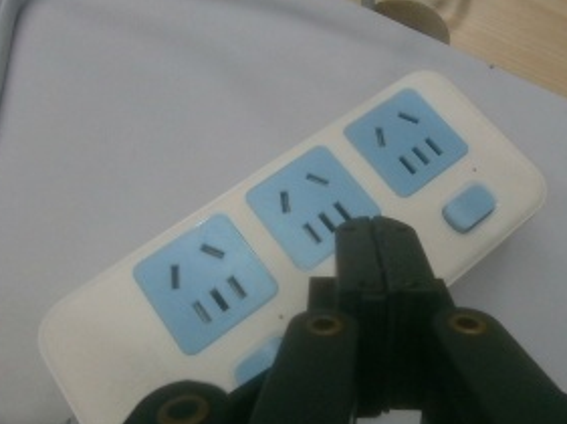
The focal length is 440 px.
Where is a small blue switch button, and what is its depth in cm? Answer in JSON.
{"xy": [471, 206], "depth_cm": 14.9}
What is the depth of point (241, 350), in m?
0.13
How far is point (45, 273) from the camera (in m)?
0.16
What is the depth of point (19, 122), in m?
0.18
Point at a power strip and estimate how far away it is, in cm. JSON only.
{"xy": [180, 318], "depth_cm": 13.2}
